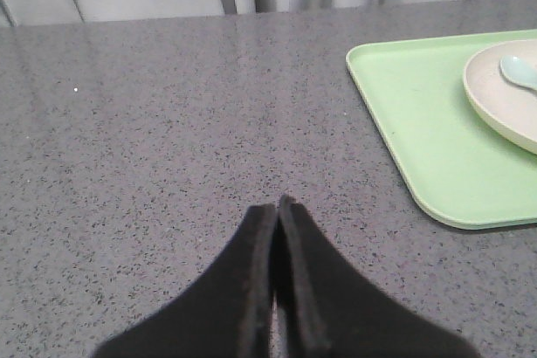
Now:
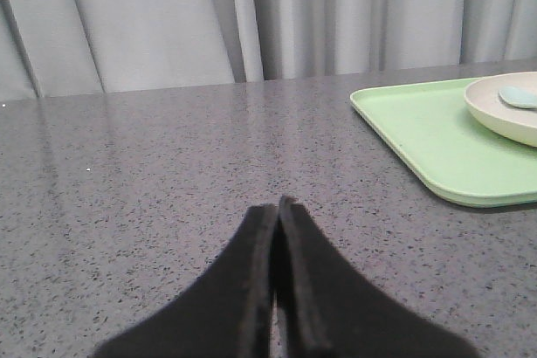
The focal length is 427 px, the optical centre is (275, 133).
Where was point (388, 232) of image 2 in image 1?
[374, 255]
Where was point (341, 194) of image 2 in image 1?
[332, 199]
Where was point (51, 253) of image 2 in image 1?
[54, 265]
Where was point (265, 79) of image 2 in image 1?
[257, 10]
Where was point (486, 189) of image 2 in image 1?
[470, 202]
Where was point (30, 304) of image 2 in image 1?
[43, 330]
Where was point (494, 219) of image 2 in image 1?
[473, 242]
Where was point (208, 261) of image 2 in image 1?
hidden
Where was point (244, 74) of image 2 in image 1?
[233, 2]
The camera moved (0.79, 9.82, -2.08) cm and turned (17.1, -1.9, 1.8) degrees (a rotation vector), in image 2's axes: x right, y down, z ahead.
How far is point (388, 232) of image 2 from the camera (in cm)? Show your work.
Match in image 1: (374, 255)
Lens distortion: small
With the camera's turn undone = (374, 255) rotated by (-17.1, 1.9, -1.8) degrees = (411, 409)
Shift in y = 409 - 232 = 177 px
Pixels from centre = 409 - 133 = 276 px
Depth = (focal length * move down - pixels from centre * move ahead) / shift = (427 * 9.82 - 276 * (-2.08)) / 177 = (4193.14 - (-574.08)) / 177 = 4767.22 / 177 = 26.9 cm
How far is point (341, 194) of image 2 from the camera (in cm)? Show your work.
Match in image 1: (332, 199)
Lens distortion: small
With the camera's turn undone = (332, 199) rotated by (-17.1, 1.9, -1.8) degrees = (357, 339)
Shift in y = 339 - 194 = 145 px
Pixels from centre = 339 - 133 = 206 px
Depth = (focal length * move down - pixels from centre * move ahead) / shift = (427 * 9.82 - 206 * (-2.08)) / 145 = (4193.14 - (-428.48)) / 145 = 4621.62 / 145 = 31.9 cm
